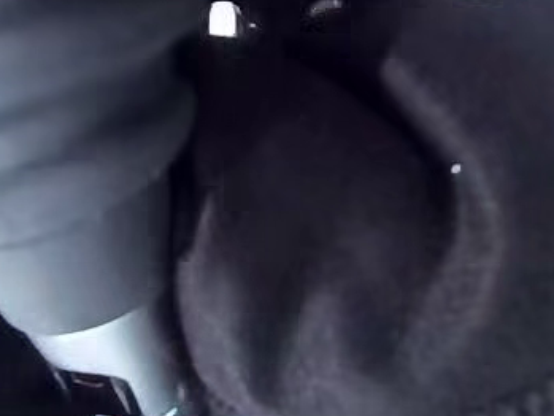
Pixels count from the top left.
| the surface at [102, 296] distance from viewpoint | 6.0 cm |
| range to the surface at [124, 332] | 6.4 cm |
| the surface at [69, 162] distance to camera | 5.2 cm |
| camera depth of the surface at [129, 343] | 6.5 cm |
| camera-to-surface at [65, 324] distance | 6.0 cm |
